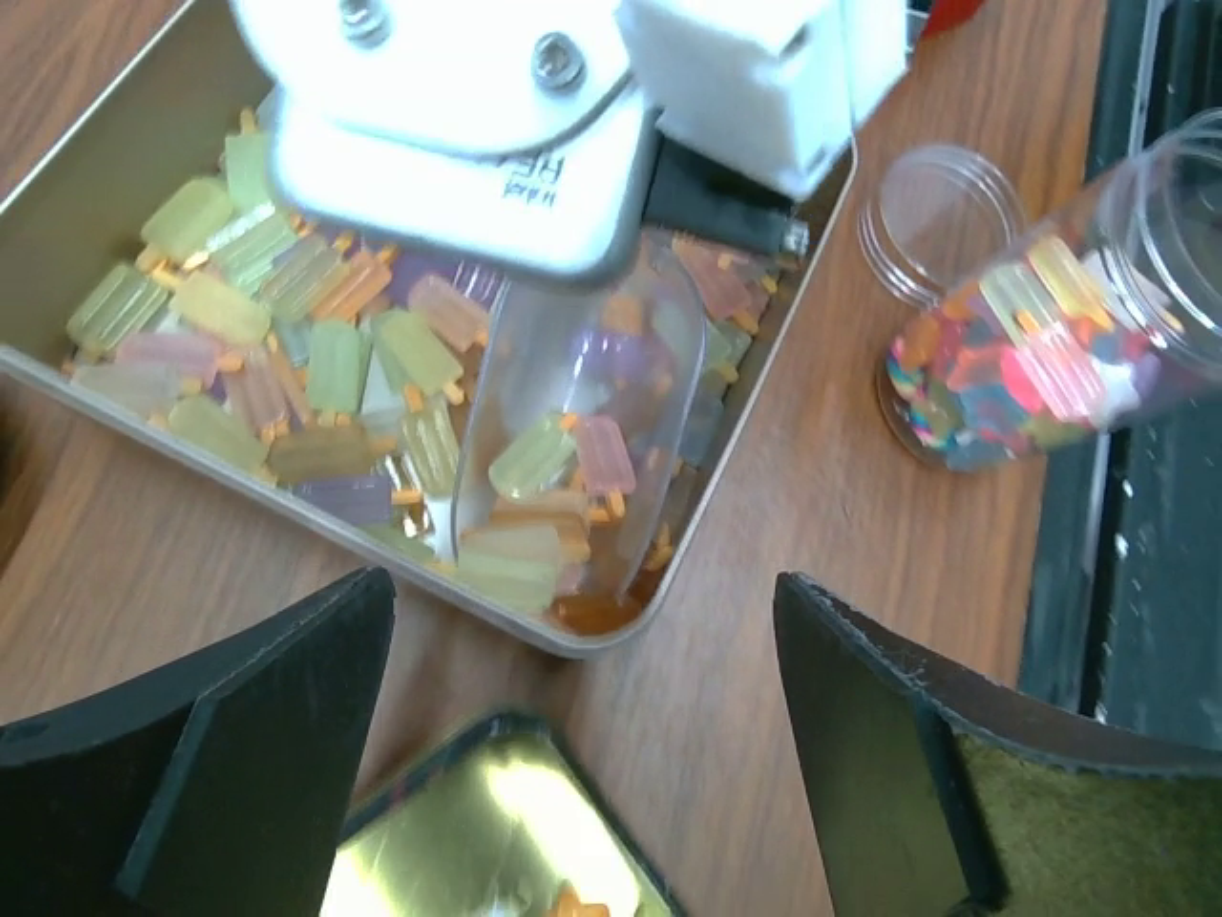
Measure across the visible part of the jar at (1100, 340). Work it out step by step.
Real size ≈ 6.3 cm
Edge pixels: (1031, 227), (1146, 415)
Size in the image = √((1146 - 1031)² + (415 - 227)²) = 220 px
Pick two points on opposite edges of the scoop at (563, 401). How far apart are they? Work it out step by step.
Real size ≈ 6.7 cm
Edge pixels: (479, 377), (681, 435)
Size in the image = √((681 - 479)² + (435 - 377)²) = 210 px
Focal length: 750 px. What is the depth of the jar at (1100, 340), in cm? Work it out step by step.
Depth = focal length × real size / size in the image = 750 × 6.3 / 220 = 21.5 cm
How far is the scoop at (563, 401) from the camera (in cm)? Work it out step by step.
Depth = focal length × real size / size in the image = 750 × 6.7 / 210 = 23.9 cm
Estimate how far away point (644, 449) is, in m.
0.24
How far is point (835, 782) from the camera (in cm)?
10.9
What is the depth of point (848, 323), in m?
0.28
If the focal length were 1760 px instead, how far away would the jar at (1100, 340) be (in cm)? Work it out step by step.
Depth = focal length × real size / size in the image = 1760 × 6.3 / 220 = 50.4 cm
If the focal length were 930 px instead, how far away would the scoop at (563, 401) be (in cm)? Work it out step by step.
Depth = focal length × real size / size in the image = 930 × 6.7 / 210 = 29.7 cm
